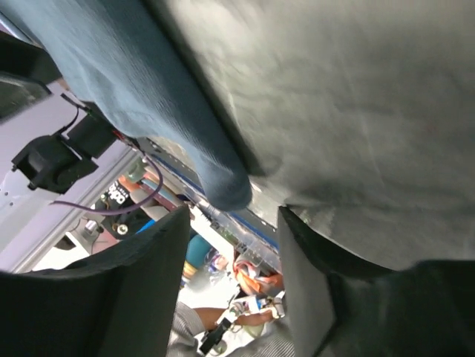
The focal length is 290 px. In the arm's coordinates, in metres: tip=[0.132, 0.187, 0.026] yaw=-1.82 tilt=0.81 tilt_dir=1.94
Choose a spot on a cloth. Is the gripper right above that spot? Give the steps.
Cloth: pixel (113, 55)
Going straight down, the gripper lands at: (256, 186)
Offset right in the picture ≈ -0.050 m
Offset up in the picture ≈ 0.074 m
Picture right, in the arm's axes = (cos(yaw), sin(yaw)) = (cos(-1.82), sin(-1.82)) = (-0.247, -0.969)
Picture up, in the arm's axes = (-sin(yaw), cos(yaw)) = (0.969, -0.247)
Move = offset right · picture right + offset up · picture up = -0.050 · (-0.247, -0.969) + 0.074 · (0.969, -0.247) = (0.084, 0.030) m
Target = tip + move = (0.132, 0.187) + (0.084, 0.030) = (0.216, 0.217) m
Distance to move = √(0.084² + 0.030²) = 0.089 m
Lined up (within 0.02 m)? 0.089 ≥ 0.02, so no
